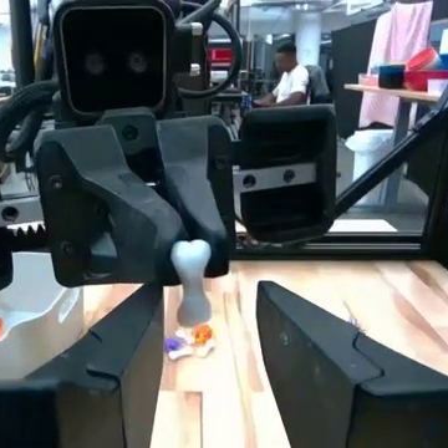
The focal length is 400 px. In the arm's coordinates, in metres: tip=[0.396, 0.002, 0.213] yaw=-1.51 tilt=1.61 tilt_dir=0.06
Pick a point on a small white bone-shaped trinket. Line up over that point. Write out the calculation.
Small white bone-shaped trinket: pixel (193, 280)
Going straight down, the gripper lands at: (212, 297)
Error right in the picture ≈ -0.006 m
Error up in the picture ≈ -0.011 m (as if seen from straight overhead; perspective puts the point's pixel above the landing spot)
Picture right, in the arm's axes = (cos(yaw), sin(yaw)) = (cos(-1.51), sin(-1.51)) = (0.061, -0.998)
Picture up, in the arm's axes = (-sin(yaw), cos(yaw)) = (0.998, 0.061)
Move = error right × picture right + error up × picture up = -0.006 × (0.061, -0.998) + (-0.011) × (0.998, 0.061) = (-0.011, 0.005) m
Goal = tip + move = (0.396, 0.002) + (-0.011, 0.005) = (0.385, 0.007) m
Distance to move = √((-0.011)² + 0.005²) = 0.012 m
Lined up to begin with (within 0.02 m)? 0.012 < 0.02, so yes
